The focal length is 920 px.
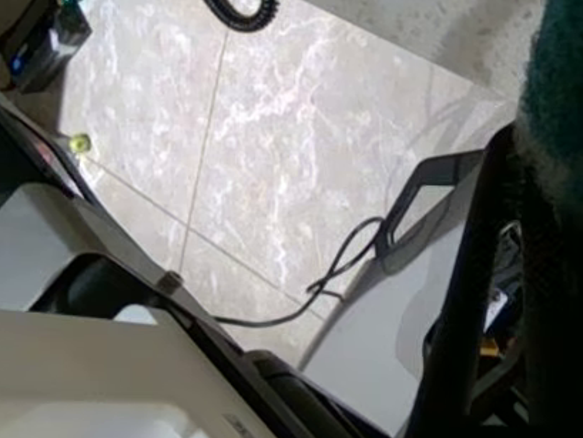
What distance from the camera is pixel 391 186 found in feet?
4.473

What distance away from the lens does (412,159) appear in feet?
4.360

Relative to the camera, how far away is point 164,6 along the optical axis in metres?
1.603

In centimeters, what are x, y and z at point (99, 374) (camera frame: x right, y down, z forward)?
(-6.9, 5.8, 36.7)

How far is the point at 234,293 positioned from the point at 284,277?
0.381 ft

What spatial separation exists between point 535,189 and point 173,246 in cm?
158.2

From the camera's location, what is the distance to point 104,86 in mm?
1726

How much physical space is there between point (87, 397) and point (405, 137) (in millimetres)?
1031

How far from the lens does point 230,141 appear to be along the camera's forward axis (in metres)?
1.558

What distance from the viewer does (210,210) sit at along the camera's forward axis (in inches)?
63.46

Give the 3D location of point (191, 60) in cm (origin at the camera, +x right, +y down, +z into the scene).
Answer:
(-15.8, -26.1, 158.5)

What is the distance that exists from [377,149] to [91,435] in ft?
3.420

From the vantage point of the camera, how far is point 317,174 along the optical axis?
57.18 inches

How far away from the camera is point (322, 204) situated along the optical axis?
145.3 cm

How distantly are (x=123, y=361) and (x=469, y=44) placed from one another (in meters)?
0.192

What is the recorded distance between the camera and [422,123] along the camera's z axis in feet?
4.309

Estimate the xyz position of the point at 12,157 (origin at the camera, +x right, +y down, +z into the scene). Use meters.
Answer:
(-0.137, -0.031, 0.500)

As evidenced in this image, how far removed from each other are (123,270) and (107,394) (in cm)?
11.2
